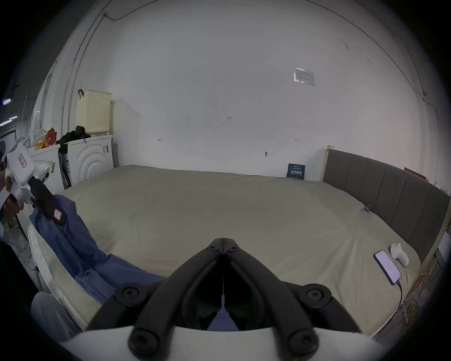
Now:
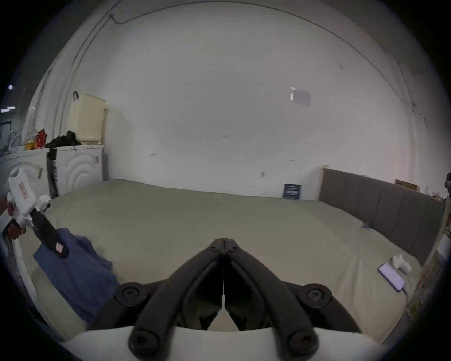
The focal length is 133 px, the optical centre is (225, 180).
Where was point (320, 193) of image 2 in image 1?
[325, 174]
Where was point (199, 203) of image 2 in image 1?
[202, 182]
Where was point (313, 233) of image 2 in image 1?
[310, 211]
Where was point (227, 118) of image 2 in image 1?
[229, 100]
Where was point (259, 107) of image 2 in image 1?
[261, 89]
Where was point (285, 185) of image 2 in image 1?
[289, 164]
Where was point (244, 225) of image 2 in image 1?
[242, 200]
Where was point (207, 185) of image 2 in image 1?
[212, 166]
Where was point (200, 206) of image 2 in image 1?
[203, 184]
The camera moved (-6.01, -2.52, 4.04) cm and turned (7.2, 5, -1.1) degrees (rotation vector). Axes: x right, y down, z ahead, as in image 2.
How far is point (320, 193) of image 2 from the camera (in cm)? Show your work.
In image 1: (325, 174)
Lens distortion: too large to triangulate
Depth ≈ 101.1 cm
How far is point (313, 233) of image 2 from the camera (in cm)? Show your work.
In image 1: (310, 211)
Lens distortion: too large to triangulate
Depth ≈ 49.2 cm
